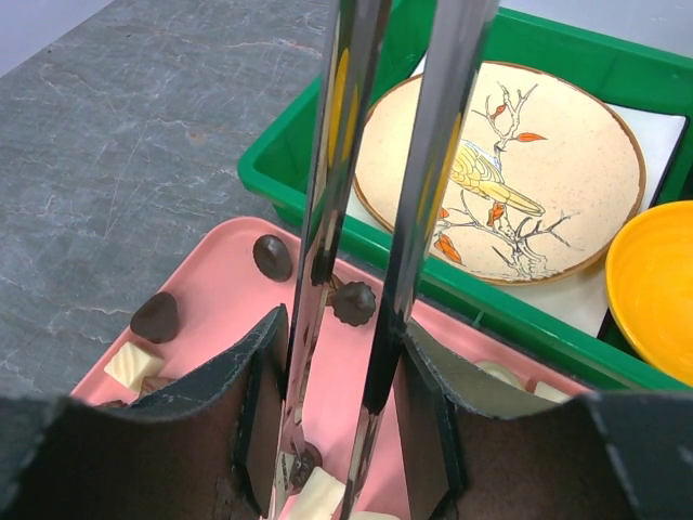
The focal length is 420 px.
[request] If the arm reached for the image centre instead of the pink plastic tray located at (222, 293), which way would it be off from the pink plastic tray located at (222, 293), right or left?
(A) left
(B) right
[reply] (B) right
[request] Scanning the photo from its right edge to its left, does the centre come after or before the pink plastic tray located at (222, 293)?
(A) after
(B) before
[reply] (B) before
